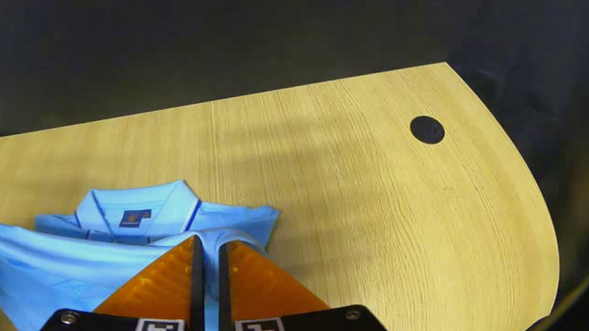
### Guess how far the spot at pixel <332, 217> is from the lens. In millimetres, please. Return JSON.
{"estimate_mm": 328}

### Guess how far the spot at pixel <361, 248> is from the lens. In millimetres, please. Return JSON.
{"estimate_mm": 306}

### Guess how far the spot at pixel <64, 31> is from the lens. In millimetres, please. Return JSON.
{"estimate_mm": 230}

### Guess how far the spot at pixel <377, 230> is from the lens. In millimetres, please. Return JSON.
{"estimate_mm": 317}

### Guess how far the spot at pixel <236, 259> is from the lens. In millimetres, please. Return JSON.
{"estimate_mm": 127}

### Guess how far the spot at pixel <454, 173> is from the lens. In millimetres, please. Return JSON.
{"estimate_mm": 354}

